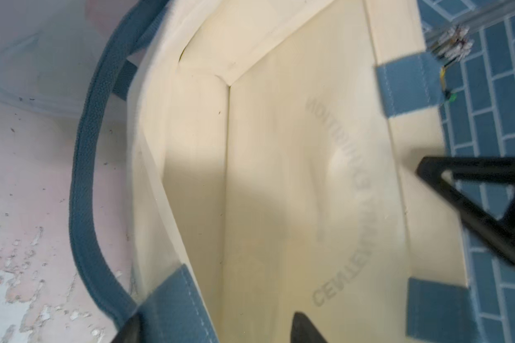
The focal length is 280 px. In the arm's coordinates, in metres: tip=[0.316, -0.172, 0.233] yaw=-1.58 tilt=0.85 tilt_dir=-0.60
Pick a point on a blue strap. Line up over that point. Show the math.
Blue strap: pixel (441, 310)
Spot straight below the gripper: (95, 251)
Error right in the picture ≈ 0.165 m
Error up in the picture ≈ -0.023 m
Picture right, in the arm's axes = (cos(yaw), sin(yaw)) = (cos(-1.58), sin(-1.58)) = (-0.009, -1.000)
Picture up, in the arm's axes = (-sin(yaw), cos(yaw)) = (1.000, -0.009)
Move = error right * picture right + error up * picture up = 0.165 * (-0.009, -1.000) + (-0.023) * (1.000, -0.009) = (-0.024, -0.165) m
New position = tip + move = (0.316, -0.172) + (-0.024, -0.165) = (0.292, -0.337) m
Length of the move = sqrt((-0.024)^2 + (-0.165)^2) = 0.167 m
Lined up to begin with (within 0.02 m)? 0.167 >= 0.02, so no
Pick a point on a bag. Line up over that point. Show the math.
Bag: pixel (287, 216)
Spot straight below the gripper: (95, 251)
Error right in the picture ≈ 0.149 m
Error up in the picture ≈ 0.032 m
Picture right, in the arm's axes = (cos(yaw), sin(yaw)) = (cos(-1.58), sin(-1.58)) = (-0.009, -1.000)
Picture up, in the arm's axes = (-sin(yaw), cos(yaw)) = (1.000, -0.009)
Move = error right * picture right + error up * picture up = 0.149 * (-0.009, -1.000) + 0.032 * (1.000, -0.009) = (0.031, -0.149) m
New position = tip + move = (0.316, -0.172) + (0.031, -0.149) = (0.347, -0.321) m
Length of the move = sqrt(0.031^2 + (-0.149)^2) = 0.152 m
Lined up to begin with (within 0.02 m)? 0.152 >= 0.02, so no
